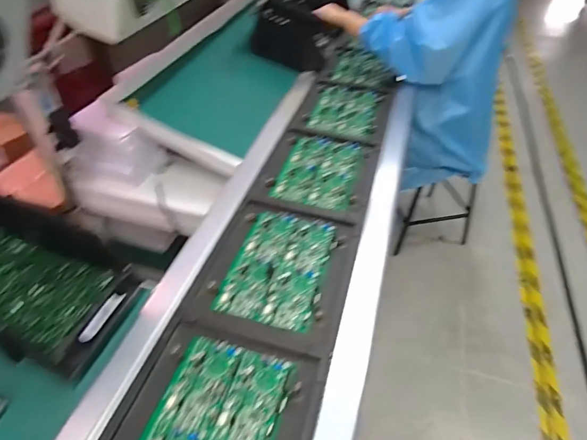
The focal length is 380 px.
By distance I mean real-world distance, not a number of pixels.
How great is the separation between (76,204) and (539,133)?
2.491 metres

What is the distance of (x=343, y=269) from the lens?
61.8 centimetres

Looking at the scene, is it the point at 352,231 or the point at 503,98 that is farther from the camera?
the point at 503,98

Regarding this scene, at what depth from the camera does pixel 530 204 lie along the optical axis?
1832mm

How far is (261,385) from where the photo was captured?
1.628 feet

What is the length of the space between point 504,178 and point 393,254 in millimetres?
799

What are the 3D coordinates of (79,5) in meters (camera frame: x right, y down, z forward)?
(-0.312, -0.313, 0.574)

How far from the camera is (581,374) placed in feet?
4.075

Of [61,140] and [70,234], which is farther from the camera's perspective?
[61,140]

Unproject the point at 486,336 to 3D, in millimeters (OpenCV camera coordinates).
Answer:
(700, 425, 1360)

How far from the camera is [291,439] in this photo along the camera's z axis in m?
0.446

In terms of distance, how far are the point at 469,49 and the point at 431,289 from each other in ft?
2.800

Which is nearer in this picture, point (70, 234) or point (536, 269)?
point (70, 234)

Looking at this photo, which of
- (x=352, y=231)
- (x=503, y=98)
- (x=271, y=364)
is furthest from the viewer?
(x=503, y=98)

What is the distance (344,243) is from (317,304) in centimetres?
12.8

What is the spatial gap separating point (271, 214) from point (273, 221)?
0.053ft

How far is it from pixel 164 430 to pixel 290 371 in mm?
165

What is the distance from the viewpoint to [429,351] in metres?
1.370

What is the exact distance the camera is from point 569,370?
1.253m

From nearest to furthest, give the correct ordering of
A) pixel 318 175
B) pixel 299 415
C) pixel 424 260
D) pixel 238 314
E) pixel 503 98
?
pixel 299 415, pixel 238 314, pixel 318 175, pixel 424 260, pixel 503 98

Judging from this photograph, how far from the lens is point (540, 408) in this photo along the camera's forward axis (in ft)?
3.876

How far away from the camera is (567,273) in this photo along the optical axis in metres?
1.532

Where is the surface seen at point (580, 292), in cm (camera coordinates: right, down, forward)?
(113.6, 28.6, 147.3)
